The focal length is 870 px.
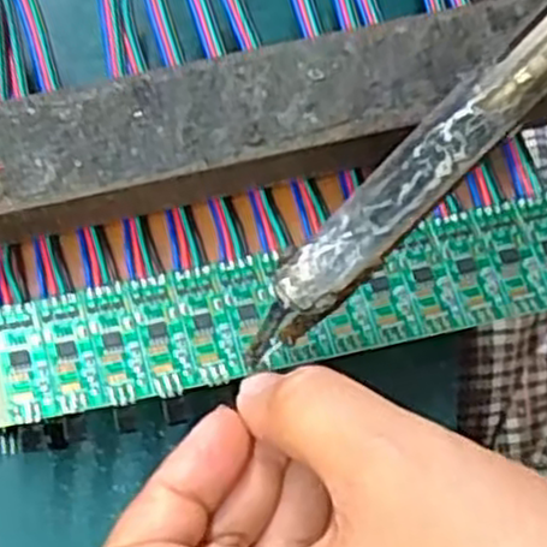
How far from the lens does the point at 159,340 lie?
8.74 inches

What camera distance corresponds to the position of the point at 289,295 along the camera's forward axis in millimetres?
197

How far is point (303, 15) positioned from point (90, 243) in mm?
106

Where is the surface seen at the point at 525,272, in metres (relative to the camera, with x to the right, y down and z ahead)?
(0.065, 0.001, 0.245)

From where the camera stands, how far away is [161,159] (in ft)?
0.727

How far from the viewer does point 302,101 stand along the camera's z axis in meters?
0.234

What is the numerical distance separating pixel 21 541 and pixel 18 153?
0.326 ft

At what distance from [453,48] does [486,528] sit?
138mm

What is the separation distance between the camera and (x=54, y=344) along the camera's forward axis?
8.52 inches

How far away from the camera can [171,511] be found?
189mm

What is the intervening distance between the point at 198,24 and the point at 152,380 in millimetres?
119

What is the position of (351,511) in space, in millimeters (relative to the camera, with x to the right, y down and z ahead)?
(15, 45, 166)

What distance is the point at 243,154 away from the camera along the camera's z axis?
0.226 m

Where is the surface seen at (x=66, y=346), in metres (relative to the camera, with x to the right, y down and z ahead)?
(-0.053, 0.019, 0.217)

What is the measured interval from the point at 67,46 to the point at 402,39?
0.330 feet

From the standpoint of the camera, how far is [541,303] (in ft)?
0.798

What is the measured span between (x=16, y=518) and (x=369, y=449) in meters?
0.101

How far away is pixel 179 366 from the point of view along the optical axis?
220 mm
